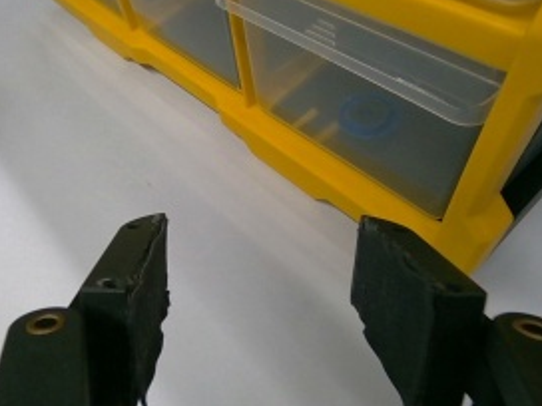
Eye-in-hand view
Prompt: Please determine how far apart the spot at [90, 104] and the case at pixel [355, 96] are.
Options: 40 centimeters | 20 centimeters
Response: 20 centimeters

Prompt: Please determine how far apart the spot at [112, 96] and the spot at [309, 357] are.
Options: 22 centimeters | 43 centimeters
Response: 22 centimeters

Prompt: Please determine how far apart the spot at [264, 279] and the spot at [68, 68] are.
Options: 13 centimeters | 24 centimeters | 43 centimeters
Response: 24 centimeters

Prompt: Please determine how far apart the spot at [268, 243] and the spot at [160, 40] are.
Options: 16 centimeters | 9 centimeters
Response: 16 centimeters

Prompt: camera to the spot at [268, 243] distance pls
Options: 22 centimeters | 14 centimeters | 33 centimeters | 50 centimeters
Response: 22 centimeters

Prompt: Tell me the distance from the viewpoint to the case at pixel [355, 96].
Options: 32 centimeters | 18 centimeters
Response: 18 centimeters

